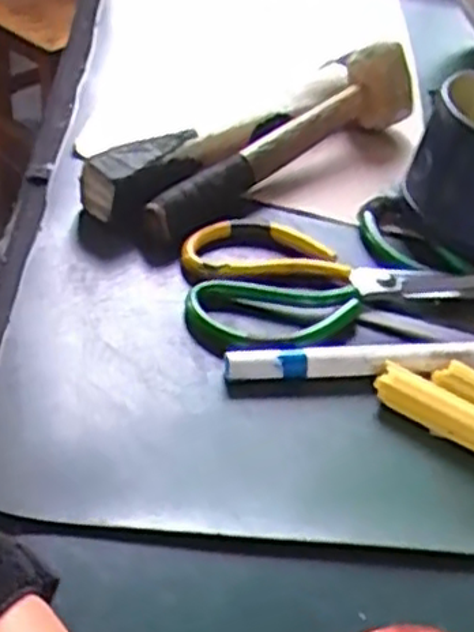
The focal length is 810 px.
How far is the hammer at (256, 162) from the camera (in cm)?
56.0
